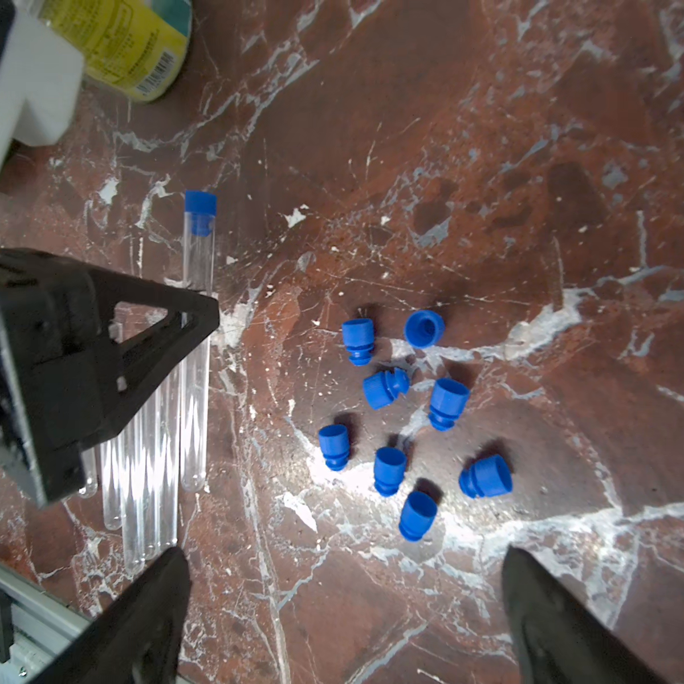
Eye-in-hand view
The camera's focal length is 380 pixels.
[request] Along the gripper's pointing direction, would the loose stoppers seen at [384, 389] lie beyond a 20 cm advance?
[a] Yes
[b] No
[reply] [b] No
[request] Lateral offset, tool tip to the loose stoppers seen at [384, 389]?
[reply] Right: 1.9 cm
